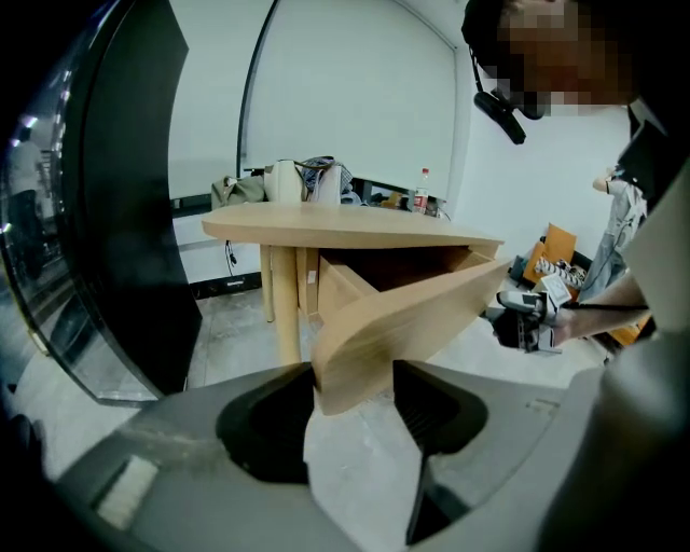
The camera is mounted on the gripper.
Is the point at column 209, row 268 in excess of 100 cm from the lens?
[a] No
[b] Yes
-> a
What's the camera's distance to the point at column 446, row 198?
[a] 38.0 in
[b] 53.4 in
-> b
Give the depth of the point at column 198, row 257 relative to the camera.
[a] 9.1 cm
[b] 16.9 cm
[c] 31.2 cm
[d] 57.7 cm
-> d
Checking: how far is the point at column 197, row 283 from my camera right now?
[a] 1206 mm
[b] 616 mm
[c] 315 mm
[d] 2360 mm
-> b
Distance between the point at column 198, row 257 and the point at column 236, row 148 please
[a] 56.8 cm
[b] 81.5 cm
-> a
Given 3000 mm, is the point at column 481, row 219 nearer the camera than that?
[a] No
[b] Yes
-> b
